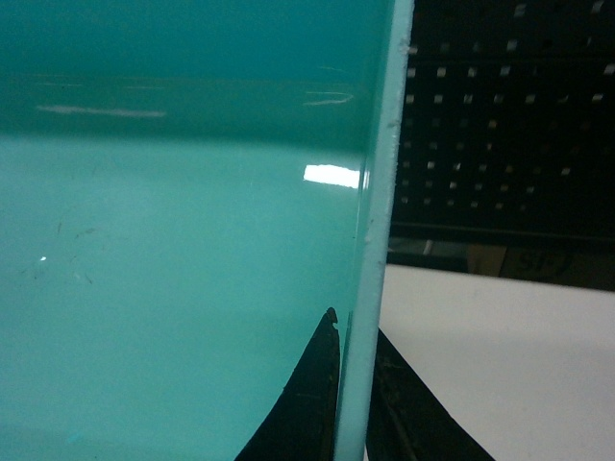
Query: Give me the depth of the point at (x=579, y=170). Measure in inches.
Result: 22.3 inches
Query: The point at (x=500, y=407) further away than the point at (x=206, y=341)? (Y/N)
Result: Y
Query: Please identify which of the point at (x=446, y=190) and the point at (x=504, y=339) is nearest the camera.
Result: The point at (x=504, y=339)
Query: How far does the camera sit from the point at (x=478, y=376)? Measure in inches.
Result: 11.8 inches
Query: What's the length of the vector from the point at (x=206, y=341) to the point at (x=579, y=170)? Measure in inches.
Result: 24.2 inches
